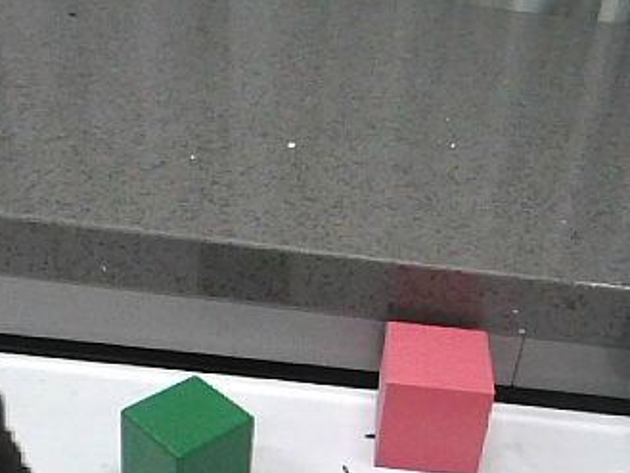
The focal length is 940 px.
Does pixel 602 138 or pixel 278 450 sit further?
pixel 602 138

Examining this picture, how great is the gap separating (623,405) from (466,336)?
12.3 cm

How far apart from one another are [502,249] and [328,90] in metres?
0.28

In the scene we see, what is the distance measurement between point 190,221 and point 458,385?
18.7cm

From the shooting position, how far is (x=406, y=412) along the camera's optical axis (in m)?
0.50

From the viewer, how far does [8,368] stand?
0.58 metres

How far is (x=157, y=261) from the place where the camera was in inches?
21.92

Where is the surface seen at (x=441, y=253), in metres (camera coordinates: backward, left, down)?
(-0.554, -0.075, 0.010)

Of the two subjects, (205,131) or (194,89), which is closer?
(205,131)

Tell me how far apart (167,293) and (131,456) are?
0.12m

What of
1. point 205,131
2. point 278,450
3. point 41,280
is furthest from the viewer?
point 205,131

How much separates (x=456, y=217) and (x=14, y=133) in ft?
0.98

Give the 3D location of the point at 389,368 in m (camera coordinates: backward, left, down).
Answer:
(-0.505, -0.040, 0.072)

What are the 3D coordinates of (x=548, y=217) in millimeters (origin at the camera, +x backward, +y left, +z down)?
(-612, -154, -13)

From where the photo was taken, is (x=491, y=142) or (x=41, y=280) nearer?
(x=41, y=280)

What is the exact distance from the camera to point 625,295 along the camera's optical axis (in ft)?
1.77

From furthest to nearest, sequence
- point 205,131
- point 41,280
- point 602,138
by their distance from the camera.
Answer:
1. point 602,138
2. point 205,131
3. point 41,280

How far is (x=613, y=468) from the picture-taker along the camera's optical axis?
1.764ft

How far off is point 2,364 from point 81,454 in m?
0.10

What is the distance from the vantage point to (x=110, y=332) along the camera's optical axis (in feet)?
1.93

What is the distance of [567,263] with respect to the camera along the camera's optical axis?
1.832 feet

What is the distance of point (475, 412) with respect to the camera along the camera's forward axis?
0.50m

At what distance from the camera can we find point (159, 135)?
67.2 cm
